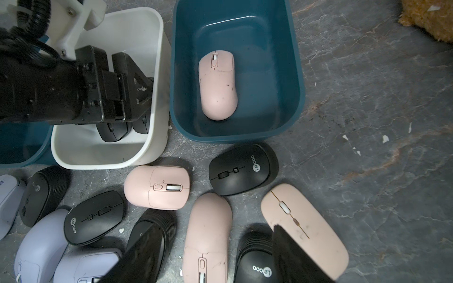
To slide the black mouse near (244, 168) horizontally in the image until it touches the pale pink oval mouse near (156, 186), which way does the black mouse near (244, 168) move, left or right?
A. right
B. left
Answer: B
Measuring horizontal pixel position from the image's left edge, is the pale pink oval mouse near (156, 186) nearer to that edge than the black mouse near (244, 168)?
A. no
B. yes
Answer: B
